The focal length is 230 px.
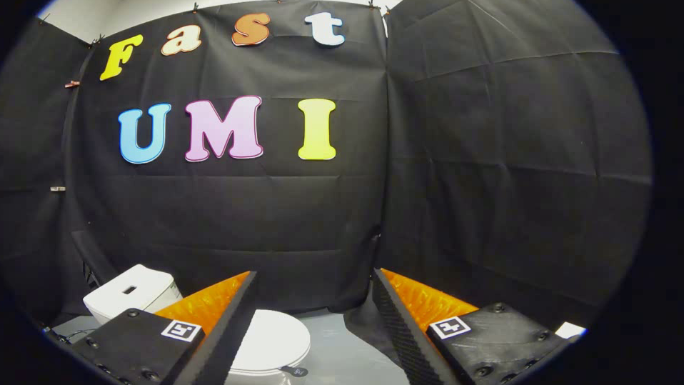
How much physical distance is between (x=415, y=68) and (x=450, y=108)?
303 mm

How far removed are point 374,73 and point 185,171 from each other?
1.037 metres

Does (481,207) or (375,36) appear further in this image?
(375,36)

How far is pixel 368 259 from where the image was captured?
1.175 metres

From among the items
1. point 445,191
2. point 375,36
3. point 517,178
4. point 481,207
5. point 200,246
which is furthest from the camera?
point 375,36

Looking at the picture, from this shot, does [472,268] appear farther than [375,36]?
No

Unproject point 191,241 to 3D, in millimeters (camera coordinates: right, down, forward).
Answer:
(-665, 264, 876)

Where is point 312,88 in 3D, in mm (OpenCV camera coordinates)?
(-126, -541, 958)

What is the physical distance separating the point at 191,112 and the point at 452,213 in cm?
118.0

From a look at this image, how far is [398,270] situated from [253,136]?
0.964m

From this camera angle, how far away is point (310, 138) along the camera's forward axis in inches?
38.58

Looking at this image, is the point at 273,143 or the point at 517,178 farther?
the point at 273,143

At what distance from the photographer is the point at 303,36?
89.9 cm

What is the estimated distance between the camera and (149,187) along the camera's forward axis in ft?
2.628

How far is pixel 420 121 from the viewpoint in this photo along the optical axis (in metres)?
0.901

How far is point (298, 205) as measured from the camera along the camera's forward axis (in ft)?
3.251

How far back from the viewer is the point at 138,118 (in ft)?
2.439

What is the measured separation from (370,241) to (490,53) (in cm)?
107.9

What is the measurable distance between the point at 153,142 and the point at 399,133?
1.145 metres

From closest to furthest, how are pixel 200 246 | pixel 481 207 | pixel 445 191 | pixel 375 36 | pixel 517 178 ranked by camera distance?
1. pixel 517 178
2. pixel 481 207
3. pixel 445 191
4. pixel 200 246
5. pixel 375 36

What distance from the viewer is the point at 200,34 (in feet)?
2.503

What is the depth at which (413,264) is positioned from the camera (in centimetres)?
95.9

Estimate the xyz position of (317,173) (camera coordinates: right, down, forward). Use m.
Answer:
(-0.106, -0.092, 1.002)
